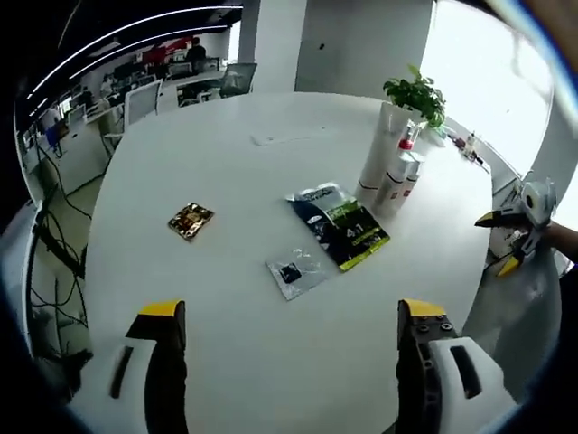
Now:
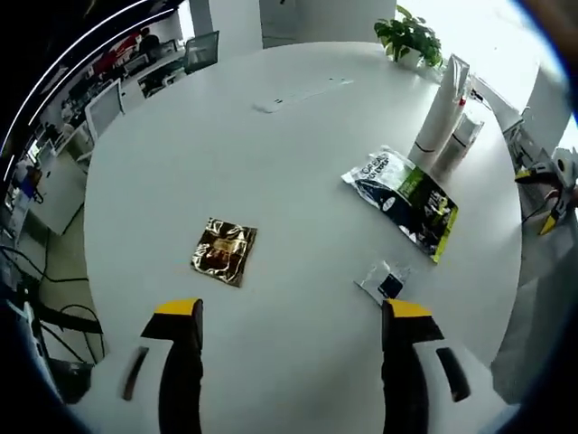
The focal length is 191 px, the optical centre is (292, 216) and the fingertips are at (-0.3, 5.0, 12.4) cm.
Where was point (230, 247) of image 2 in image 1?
[195, 219]
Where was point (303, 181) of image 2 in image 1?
[258, 194]
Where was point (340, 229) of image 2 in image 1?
[269, 227]
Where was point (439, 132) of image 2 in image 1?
[376, 171]
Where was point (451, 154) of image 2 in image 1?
[385, 190]
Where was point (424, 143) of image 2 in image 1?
[363, 180]
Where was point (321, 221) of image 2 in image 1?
[257, 220]
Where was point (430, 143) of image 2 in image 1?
[368, 180]
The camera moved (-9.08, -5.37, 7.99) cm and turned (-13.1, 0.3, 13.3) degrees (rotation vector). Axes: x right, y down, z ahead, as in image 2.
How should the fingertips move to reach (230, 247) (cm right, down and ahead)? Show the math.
Same point in image 1: (195, 219)
Lens distortion: small
With the camera's turn undone = (195, 219) rotated by (13.1, -0.3, -13.3) degrees = (191, 198)
Parallax in y = 198 - 247 = -49 px
Pixels from centre = 198 - 216 = -18 px
Depth = (focal length × move down - pixels from centre × move ahead) / parallax = (191 × (-5.37) - (-18) × 7.99) / (-49) = (-1025.67 - (-143.82)) / (-49) = -881.85 / (-49) = 18.0 cm
Right of the camera ≈ -6.2 cm
Down from the camera ≈ 3.1 cm
From the fingertips = (right, down, depth) - fingertips = (-6.2, 3.1, 18.0) - (-0.3, 5.0, 12.4) = (-5.9, -1.9, 5.6) cm
Between the fingers? no
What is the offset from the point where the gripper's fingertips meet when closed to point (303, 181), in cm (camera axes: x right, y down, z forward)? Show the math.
Same point in image 1: (258, 194)
Lens distortion: small
With the camera's turn undone = (258, 194) rotated by (13.1, -0.3, -13.3) degrees = (246, 157)
Parallax in x = 246 - 303 = -57 px
Pixels from centre = 246 - 292 = -46 px
Depth = (focal length × move right - pixels from centre × move ahead) / parallax = (191 × (-9.08) - (-46) × 7.99) / (-57) = (-1734.28 - (-367.54)) / (-57) = -1366.74 / (-57) = 24.0 cm
Right of the camera = (x - centre x) × depth / focal length = (303 - 292) × 24.0 / 191 = 1.4 cm
Down from the camera = (y - centre y) × depth / focal length = (181 - 216) × 24.0 / 191 = -4.4 cm
From the fingertips = (right, down, depth) - fingertips = (1.4, -4.4, 24.0) - (-0.3, 5.0, 12.4) = (1.7, -9.4, 11.6) cm
Between the fingers? no
